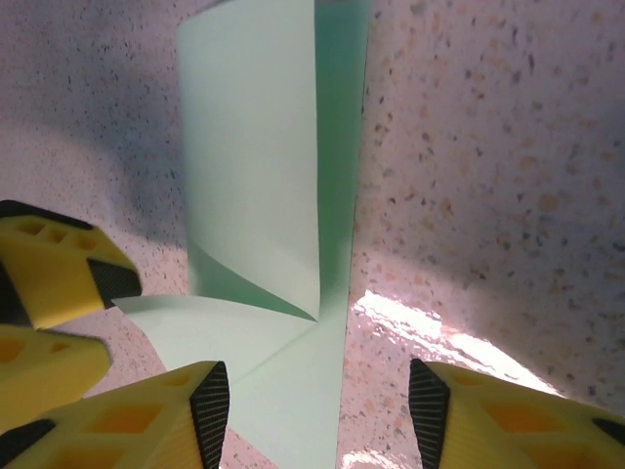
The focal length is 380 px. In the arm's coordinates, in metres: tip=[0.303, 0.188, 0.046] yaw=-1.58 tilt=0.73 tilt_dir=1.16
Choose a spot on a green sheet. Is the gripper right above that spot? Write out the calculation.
Green sheet: at (271, 68)
Going straight down, the gripper lands at: (395, 329)
Error right in the image ≈ -0.050 m
Error up in the image ≈ 0.086 m
Image right, in the arm's axes = (cos(yaw), sin(yaw)) = (cos(-1.58), sin(-1.58)) = (-0.009, -1.000)
Image up, in the arm's axes = (-sin(yaw), cos(yaw)) = (1.000, -0.009)
Move = error right * image right + error up * image up = -0.050 * (-0.009, -1.000) + 0.086 * (1.000, -0.009) = (0.086, 0.049) m
Goal = tip + move = (0.303, 0.188) + (0.086, 0.049) = (0.389, 0.237) m
Distance to move = sqrt(0.086^2 + 0.049^2) = 0.099 m
Lined up (within 0.02 m)? 0.099 >= 0.02, so no
